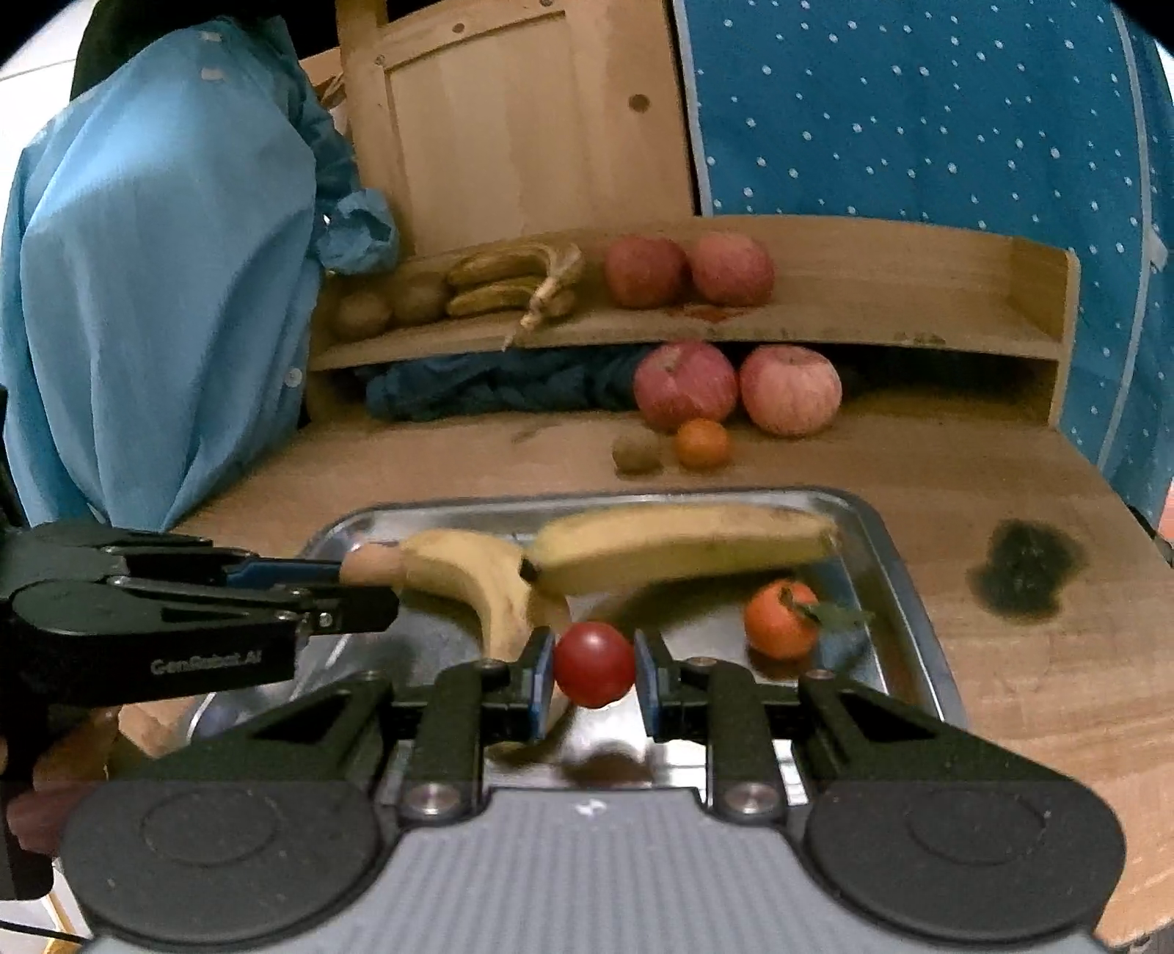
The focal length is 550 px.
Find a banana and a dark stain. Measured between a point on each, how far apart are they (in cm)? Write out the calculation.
Banana: at (621, 548), depth ≈ 19.8 cm
Dark stain: at (1025, 574), depth ≈ 19.7 cm
Difference across the image ≈ 19.5 cm
Depth difference = 19.8 - 19.7 = 0.1 cm
Total distance = √(difference across the image² + depth difference²) = √(19.5² + 0.1²) = 19.5 cm
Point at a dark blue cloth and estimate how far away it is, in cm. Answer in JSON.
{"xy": [544, 379], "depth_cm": 41.8}
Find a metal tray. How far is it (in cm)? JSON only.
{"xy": [601, 746], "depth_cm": 17.3}
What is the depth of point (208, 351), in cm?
35.3
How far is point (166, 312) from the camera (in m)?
0.318
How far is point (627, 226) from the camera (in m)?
0.433
